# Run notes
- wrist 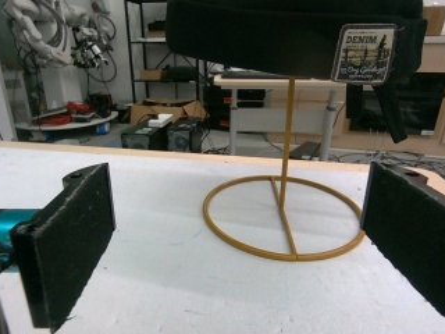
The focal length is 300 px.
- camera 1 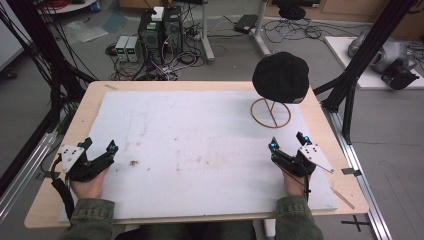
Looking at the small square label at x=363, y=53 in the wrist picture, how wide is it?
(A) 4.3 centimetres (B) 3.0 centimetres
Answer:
B
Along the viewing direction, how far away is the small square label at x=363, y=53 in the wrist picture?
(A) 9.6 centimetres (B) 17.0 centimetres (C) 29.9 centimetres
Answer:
B
